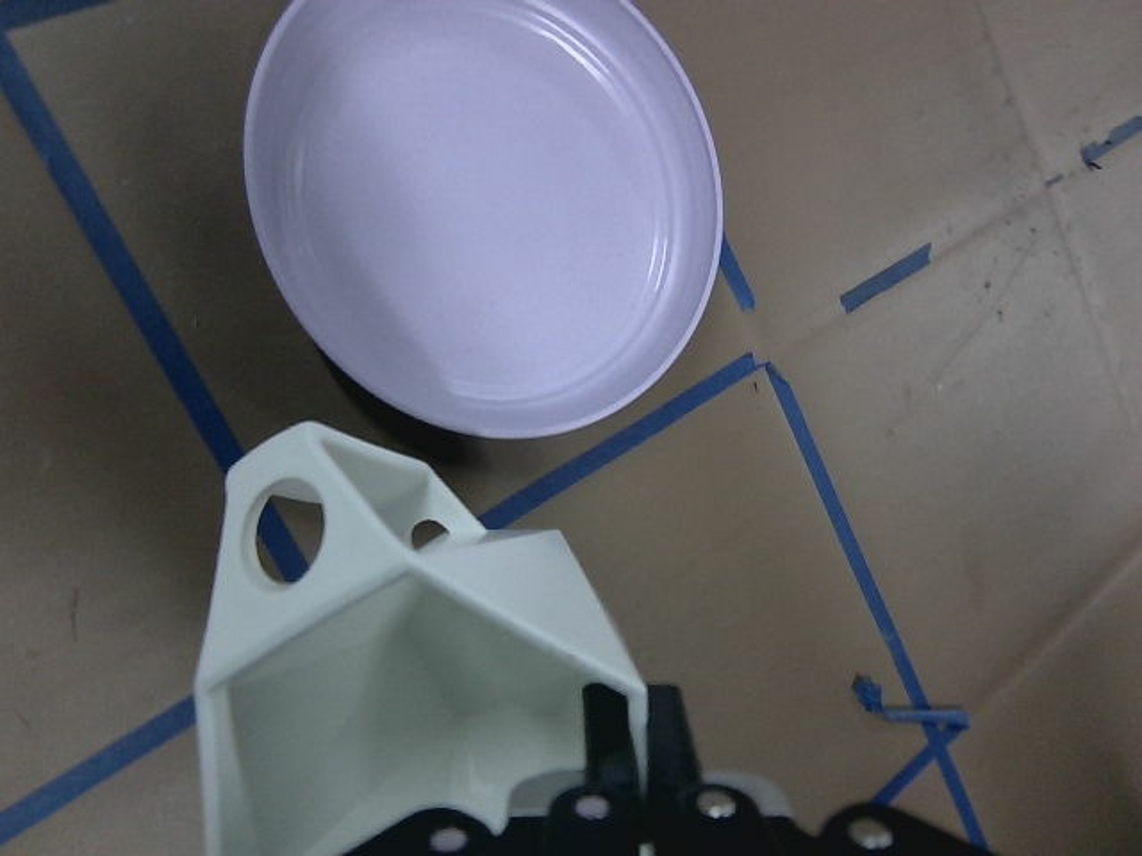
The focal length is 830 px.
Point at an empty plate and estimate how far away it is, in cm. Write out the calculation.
Position in the image: (482, 207)
Edge pixels: (252, 219), (723, 219)
Apparent size = 723 - 252 = 471 px
Physical size: about 19.5 cm
Depth = focal length * physical size / apparent size = 830 * 19.5 / 471 = 34.4 cm
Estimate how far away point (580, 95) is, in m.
0.363
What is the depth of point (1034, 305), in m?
0.493
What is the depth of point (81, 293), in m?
0.285
